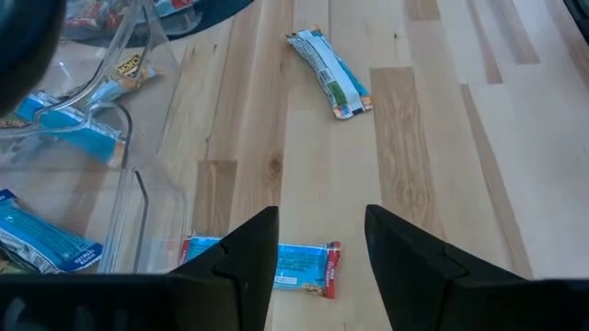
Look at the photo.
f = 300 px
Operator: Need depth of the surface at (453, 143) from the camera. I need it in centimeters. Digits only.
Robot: 27.6
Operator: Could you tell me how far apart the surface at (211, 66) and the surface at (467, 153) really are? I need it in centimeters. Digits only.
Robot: 28.7
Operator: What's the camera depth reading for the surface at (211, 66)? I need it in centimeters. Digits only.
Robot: 34.7
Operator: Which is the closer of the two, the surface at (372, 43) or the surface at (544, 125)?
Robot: surface at (544, 125)
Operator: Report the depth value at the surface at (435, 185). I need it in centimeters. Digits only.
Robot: 25.9
